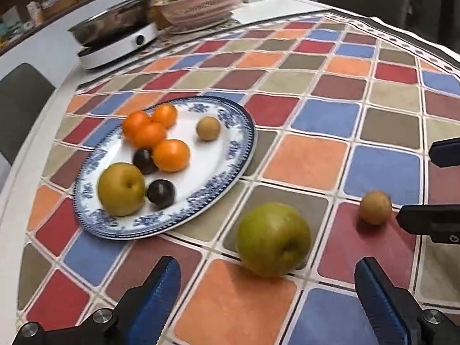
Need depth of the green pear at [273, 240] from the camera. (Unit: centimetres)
About 16 centimetres from the camera.
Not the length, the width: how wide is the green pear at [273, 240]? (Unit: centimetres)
Roughly 5 centimetres.
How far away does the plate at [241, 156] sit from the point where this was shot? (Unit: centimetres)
Roughly 26 centimetres.
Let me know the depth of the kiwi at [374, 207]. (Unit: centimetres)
Its depth is about 19 centimetres.
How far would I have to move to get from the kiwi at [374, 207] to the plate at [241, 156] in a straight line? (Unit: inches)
About 5 inches.
